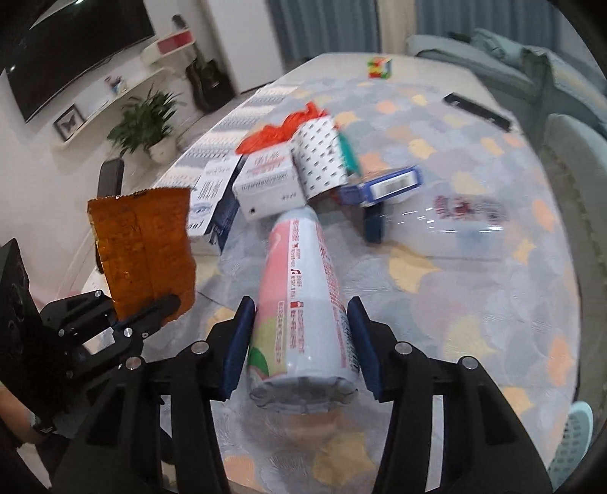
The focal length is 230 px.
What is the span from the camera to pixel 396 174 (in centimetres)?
16.8

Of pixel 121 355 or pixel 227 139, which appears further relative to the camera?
pixel 227 139

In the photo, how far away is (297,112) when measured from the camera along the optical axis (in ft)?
0.914

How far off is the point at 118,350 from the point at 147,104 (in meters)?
1.375

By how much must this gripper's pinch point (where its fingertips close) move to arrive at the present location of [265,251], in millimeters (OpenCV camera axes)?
(-38, -32, 94)

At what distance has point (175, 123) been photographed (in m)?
1.439

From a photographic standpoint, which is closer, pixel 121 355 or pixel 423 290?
pixel 121 355

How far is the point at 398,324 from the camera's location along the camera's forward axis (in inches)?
6.56

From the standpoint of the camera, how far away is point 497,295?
0.506ft

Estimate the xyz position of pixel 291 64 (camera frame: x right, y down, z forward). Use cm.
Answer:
(-12.4, -182.6, 180.1)

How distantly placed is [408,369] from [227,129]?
0.509 meters

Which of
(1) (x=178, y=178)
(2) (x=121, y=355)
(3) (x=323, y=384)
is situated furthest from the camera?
(1) (x=178, y=178)

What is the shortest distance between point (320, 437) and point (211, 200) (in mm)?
242

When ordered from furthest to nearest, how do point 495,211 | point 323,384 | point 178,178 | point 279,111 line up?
point 279,111 → point 178,178 → point 495,211 → point 323,384

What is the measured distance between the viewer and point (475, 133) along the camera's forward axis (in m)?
0.293

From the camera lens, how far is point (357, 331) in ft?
0.272

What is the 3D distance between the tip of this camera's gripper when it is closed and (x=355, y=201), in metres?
0.104

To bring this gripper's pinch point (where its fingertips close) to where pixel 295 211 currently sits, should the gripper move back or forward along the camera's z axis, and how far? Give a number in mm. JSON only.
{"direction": "forward", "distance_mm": 58}

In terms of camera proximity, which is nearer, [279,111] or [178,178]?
[178,178]

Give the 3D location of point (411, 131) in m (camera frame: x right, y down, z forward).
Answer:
(0.173, -0.187, 0.315)

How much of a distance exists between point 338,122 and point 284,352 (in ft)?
1.268

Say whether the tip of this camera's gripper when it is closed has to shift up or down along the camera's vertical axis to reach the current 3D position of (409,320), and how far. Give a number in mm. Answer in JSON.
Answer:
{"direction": "down", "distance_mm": 21}

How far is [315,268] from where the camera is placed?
4.52 inches

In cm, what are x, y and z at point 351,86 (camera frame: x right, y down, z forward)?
(11.5, -38.7, 45.6)

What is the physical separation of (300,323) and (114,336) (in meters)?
0.127

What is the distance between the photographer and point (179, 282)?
0.496 feet

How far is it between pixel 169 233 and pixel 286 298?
9.1 centimetres
